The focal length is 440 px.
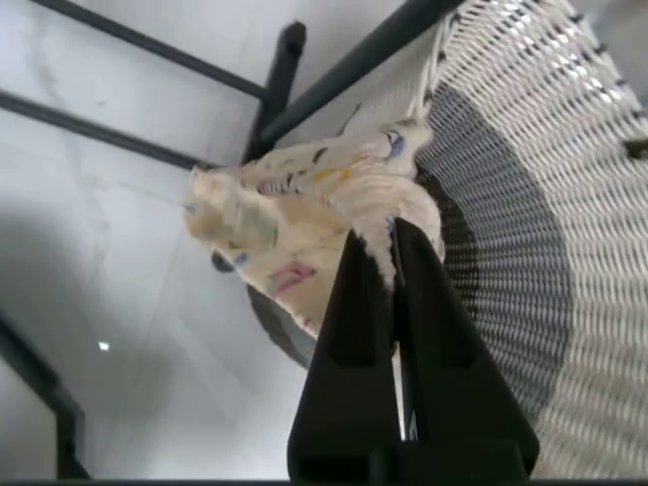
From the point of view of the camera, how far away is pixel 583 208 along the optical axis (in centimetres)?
46.1

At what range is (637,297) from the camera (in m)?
0.44

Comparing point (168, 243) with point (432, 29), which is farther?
point (168, 243)

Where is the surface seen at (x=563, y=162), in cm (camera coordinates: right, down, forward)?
(25.5, -8.6, 44.9)

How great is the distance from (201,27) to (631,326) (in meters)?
0.70

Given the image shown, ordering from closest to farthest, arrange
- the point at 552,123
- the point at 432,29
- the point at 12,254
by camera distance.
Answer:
1. the point at 432,29
2. the point at 552,123
3. the point at 12,254

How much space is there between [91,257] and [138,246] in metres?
0.06

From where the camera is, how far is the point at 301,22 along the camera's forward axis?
73.0 centimetres

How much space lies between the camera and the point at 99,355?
1.997ft

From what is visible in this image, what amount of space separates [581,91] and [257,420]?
622 millimetres

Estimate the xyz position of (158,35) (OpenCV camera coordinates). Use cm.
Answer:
(-24.1, -30.3, 64.3)

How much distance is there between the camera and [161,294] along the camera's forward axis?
2.097 ft

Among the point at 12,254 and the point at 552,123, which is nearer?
the point at 552,123

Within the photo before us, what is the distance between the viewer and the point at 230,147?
0.68m

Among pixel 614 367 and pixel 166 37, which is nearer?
pixel 614 367

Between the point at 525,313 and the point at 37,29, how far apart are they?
29.84 inches

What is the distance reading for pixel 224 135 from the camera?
0.68 metres

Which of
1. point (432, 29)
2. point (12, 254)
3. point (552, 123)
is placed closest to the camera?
point (432, 29)

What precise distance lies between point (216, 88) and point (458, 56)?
0.40 meters

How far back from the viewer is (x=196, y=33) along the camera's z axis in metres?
0.67

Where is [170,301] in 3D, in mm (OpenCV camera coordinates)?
(-222, 85, 643)

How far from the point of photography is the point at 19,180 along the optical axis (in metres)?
0.58

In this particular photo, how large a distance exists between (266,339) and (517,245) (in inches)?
15.72
